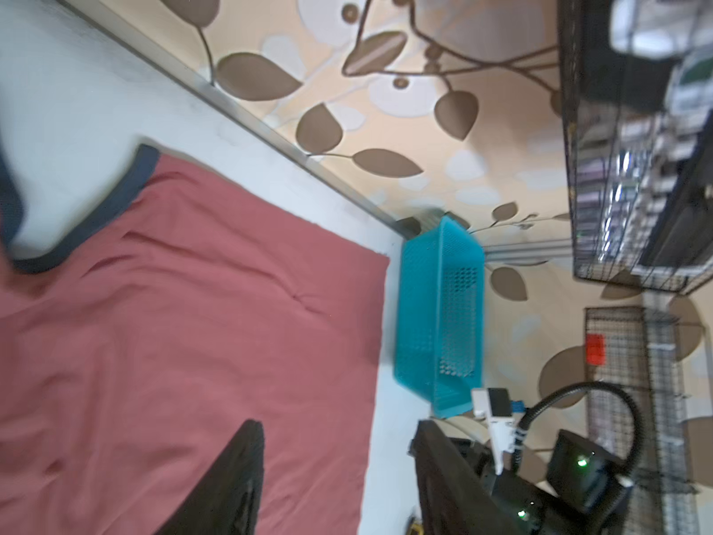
[request] Where along the depth axis is the surface at column 378, row 458, counting from the camera?
[reply] ~56.6 centimetres
[request] Compare the surface at column 227, row 55 with the surface at column 478, row 361: which one is closer to the camera?
[reply] the surface at column 227, row 55
[request] I'd like to know which is nearer the camera: the surface at column 534, row 280 or the surface at column 595, row 154.
[reply] the surface at column 595, row 154
[request] In this picture, how far from the camera is the surface at column 192, row 78?
[reply] ~33.2 centimetres
[request] how far is the surface at column 595, row 154 from the surface at column 378, row 458 in real life
[reply] ~56.9 centimetres
